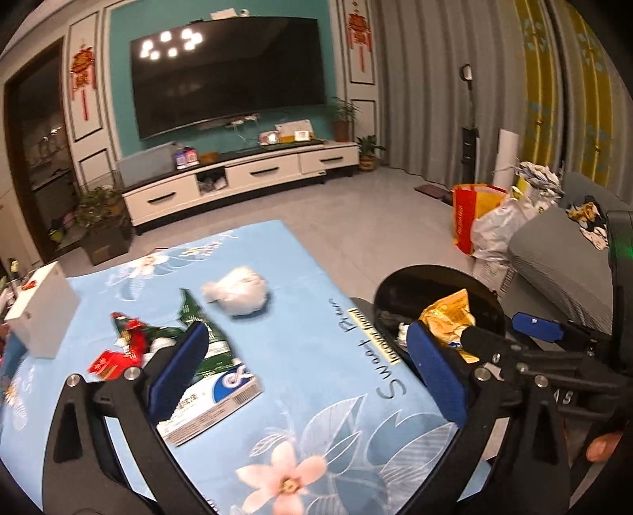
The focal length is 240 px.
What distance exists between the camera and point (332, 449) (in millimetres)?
184

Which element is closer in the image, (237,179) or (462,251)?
(462,251)

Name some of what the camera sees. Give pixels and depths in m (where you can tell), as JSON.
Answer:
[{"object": "bench", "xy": [300, 404], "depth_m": 0.232}, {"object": "flat white-and-blue carton", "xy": [215, 399], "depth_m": 0.217}, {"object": "red crinkled wrapper", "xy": [134, 336], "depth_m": 0.260}, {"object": "crumpled white tissue ball", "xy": [237, 291], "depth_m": 0.325}, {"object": "round black plastic bin", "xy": [434, 277], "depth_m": 0.409}, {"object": "green printed wrapper", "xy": [198, 316]}]

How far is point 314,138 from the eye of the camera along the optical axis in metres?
2.06

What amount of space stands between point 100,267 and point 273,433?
71.19 inches

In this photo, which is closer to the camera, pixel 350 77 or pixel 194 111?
pixel 194 111

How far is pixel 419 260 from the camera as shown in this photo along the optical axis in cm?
111.8

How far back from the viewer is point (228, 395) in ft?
0.73

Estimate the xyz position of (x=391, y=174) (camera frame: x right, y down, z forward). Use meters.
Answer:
(0.863, -0.818, 2.303)

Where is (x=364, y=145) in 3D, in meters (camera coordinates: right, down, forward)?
(0.596, -1.136, 2.312)

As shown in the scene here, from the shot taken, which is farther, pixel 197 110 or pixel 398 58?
pixel 398 58

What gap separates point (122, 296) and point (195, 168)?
57.24 inches

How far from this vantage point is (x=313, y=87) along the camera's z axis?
1.84 meters

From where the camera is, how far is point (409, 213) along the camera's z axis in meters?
1.55

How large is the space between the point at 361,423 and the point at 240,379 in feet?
0.46

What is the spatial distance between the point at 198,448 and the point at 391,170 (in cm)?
272.8

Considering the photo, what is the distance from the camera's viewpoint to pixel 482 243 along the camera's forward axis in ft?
2.77

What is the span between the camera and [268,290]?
0.40 m
